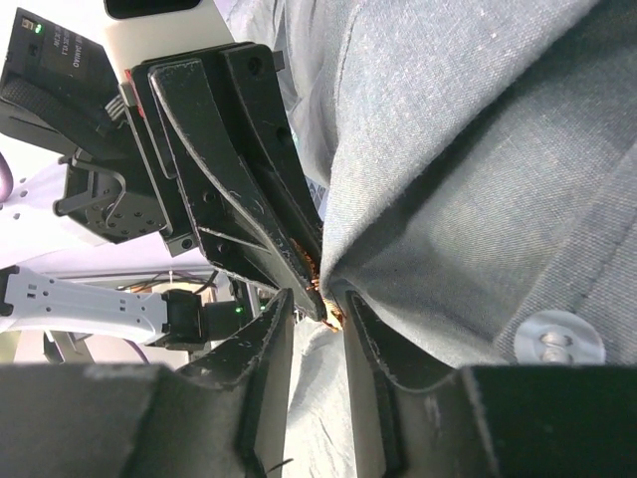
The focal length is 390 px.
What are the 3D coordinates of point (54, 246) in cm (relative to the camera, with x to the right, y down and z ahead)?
(-22.3, 0.3, 32.1)

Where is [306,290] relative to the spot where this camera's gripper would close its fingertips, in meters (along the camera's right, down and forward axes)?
(-0.005, 0.000, 0.013)

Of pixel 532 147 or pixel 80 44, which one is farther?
pixel 80 44

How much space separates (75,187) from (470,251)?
0.951 ft

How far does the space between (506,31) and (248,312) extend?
1.928 ft

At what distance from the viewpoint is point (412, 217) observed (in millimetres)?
124

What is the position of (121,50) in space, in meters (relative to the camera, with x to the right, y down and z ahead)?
(-0.083, -0.080, 0.160)

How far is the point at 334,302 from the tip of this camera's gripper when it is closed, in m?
0.014

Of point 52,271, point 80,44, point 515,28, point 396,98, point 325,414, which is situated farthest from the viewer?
point 52,271

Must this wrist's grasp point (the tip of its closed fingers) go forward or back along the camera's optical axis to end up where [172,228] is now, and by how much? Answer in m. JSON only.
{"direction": "forward", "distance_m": 0.056}

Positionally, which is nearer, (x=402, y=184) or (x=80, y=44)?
(x=402, y=184)

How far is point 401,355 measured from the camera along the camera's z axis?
0.082 metres

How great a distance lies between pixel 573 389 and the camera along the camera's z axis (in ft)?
0.107

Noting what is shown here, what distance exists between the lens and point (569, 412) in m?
0.031

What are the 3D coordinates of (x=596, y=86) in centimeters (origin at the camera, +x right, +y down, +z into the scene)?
(5.5, -3.2, 7.8)

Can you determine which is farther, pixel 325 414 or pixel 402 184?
pixel 325 414

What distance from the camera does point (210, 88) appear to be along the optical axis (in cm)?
16.6

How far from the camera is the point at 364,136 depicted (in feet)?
0.378

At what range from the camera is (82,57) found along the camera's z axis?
210 millimetres

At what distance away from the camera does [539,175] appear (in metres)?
0.084

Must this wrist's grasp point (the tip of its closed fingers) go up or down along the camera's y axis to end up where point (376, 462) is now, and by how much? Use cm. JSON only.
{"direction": "down", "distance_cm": 2.0}

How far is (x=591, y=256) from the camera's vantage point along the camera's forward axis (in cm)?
7.4

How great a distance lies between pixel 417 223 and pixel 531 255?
39mm

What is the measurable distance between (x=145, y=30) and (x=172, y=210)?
0.082 metres

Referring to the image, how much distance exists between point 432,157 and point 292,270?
0.082 meters

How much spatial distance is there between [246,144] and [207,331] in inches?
18.98

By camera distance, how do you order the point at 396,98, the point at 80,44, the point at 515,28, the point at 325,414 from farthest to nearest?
the point at 325,414, the point at 80,44, the point at 396,98, the point at 515,28
